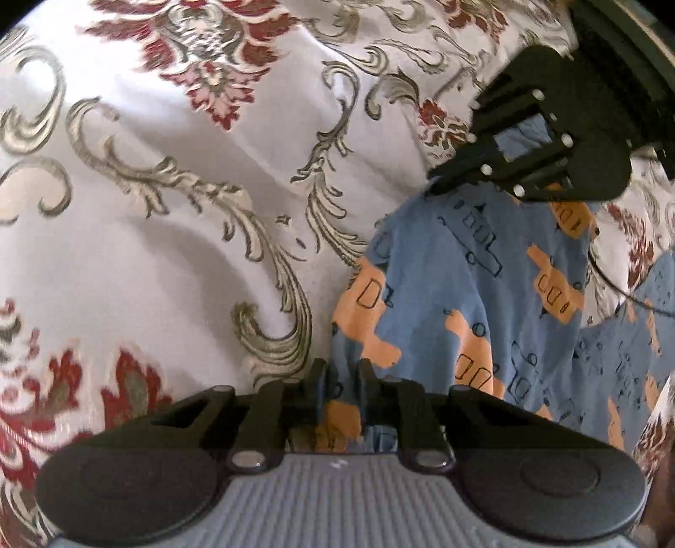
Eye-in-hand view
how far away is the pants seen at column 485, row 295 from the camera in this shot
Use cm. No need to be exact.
22

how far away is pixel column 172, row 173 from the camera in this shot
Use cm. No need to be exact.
13

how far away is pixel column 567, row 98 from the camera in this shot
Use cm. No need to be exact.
13

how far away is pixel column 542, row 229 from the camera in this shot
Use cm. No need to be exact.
24

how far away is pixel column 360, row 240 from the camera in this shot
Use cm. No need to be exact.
20

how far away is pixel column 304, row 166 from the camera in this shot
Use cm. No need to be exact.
20

